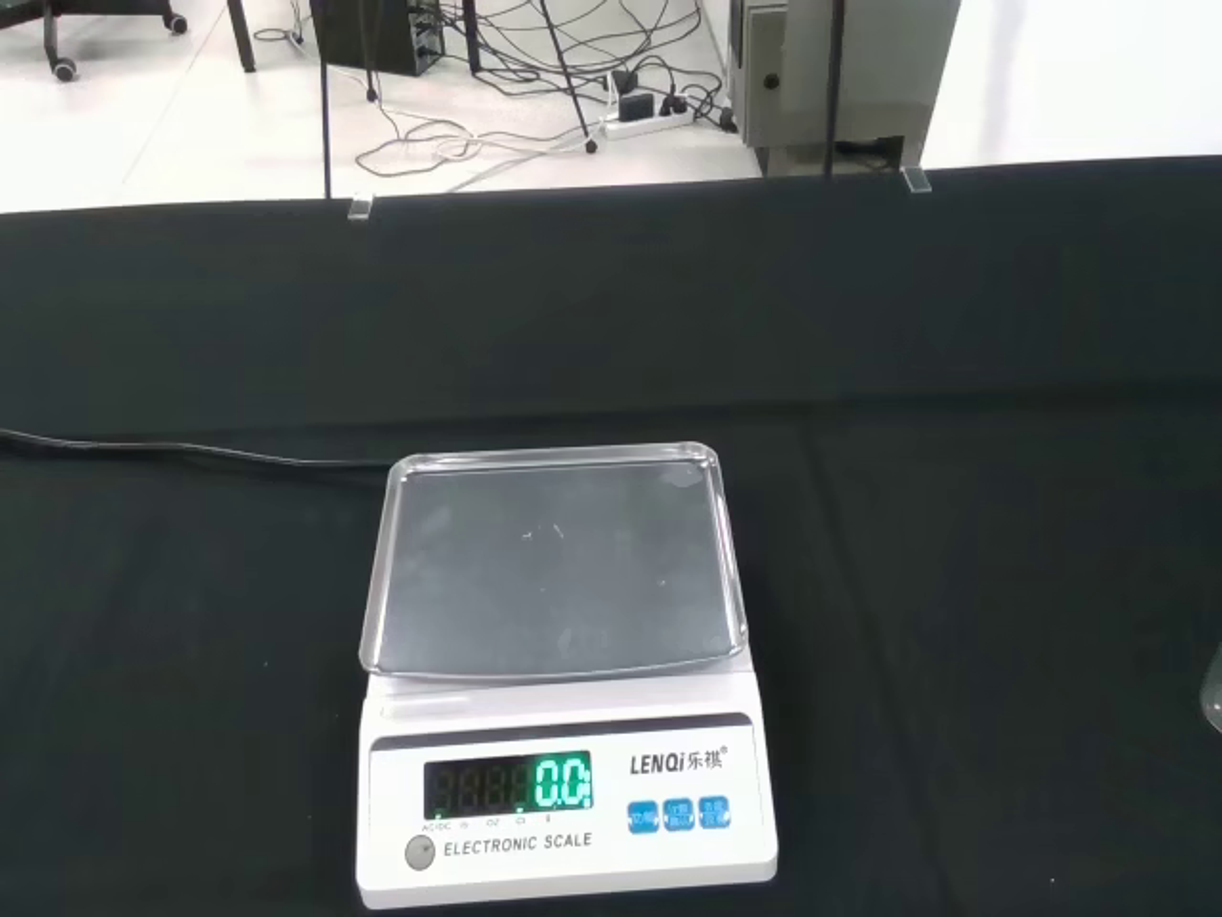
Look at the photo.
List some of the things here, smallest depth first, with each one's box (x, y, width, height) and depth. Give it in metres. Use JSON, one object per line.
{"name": "white electronic scale", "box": [355, 443, 422, 466], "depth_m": 0.551}
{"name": "white power strip", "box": [605, 101, 90, 38], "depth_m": 2.957}
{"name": "black power adapter", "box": [619, 94, 36, 30], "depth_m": 3.019}

